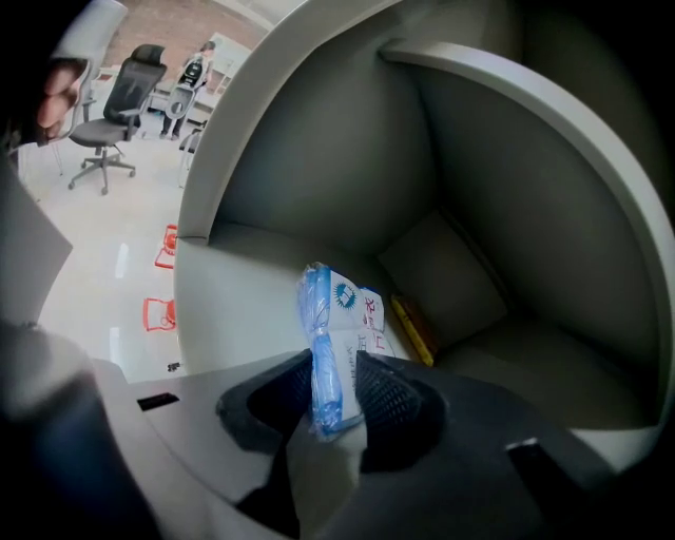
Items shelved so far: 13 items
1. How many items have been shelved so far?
So far, 13 items have been shelved.
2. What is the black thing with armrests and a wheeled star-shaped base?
An office chair
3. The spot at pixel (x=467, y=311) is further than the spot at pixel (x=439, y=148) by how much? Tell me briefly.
By about 12.7 centimeters.
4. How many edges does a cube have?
A cube has 12 edges.
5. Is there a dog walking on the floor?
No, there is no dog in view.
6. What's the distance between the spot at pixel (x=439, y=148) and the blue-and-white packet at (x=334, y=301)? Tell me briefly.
Roughly 23.8 centimeters.
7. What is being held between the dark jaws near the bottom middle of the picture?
It is a blue and white plastic-wrapped packet.
